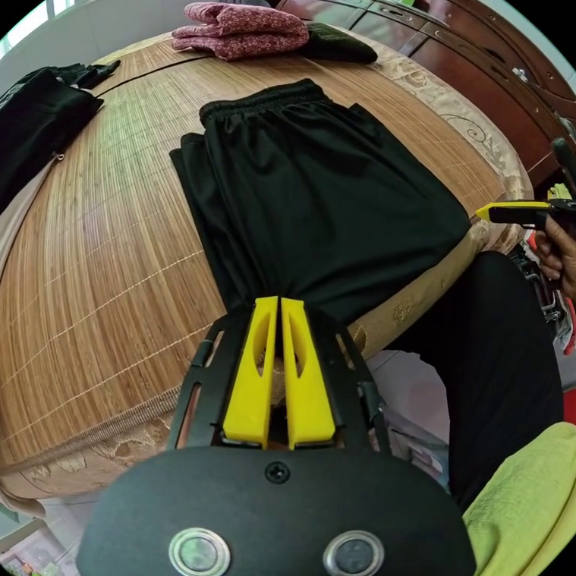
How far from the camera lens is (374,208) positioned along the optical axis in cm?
29.0

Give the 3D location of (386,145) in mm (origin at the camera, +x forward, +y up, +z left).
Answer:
(351, 286, -196)

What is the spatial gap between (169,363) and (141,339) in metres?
0.05

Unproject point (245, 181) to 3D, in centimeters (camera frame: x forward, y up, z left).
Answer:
(27.2, 14.6, 5.7)

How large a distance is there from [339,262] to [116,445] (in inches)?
14.53

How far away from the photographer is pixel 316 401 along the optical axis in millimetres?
68

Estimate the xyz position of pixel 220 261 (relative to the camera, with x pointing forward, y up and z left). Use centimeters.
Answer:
(24.8, 3.2, 8.0)

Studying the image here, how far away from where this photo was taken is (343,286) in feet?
0.82

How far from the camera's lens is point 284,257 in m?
0.25

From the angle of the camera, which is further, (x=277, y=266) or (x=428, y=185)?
(x=428, y=185)

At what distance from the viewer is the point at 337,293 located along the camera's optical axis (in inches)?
9.63

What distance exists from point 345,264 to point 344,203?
0.309 feet

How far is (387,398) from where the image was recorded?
0.96 m

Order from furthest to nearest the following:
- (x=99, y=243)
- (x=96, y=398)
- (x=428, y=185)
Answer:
(x=428, y=185)
(x=99, y=243)
(x=96, y=398)

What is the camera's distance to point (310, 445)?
0.06m

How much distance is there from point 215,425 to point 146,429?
223 millimetres

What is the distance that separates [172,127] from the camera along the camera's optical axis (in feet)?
1.11

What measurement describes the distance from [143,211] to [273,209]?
0.640ft

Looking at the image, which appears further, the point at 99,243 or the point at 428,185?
the point at 428,185

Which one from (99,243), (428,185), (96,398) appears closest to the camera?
(96,398)

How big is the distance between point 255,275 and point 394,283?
0.18 m

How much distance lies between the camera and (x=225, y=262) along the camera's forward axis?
0.803 ft
